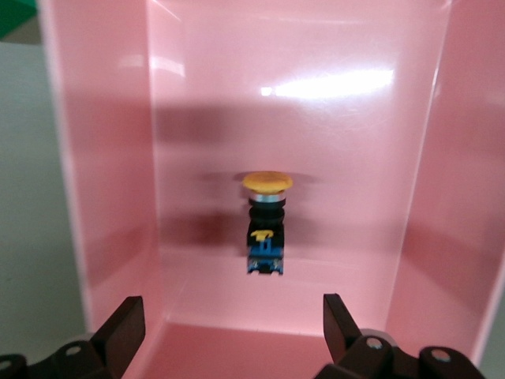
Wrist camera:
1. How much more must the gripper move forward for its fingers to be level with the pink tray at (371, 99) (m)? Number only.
0.083
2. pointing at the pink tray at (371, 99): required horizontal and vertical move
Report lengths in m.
right by 0.101, up by 0.121
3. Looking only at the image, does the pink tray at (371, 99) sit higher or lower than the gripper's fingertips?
higher
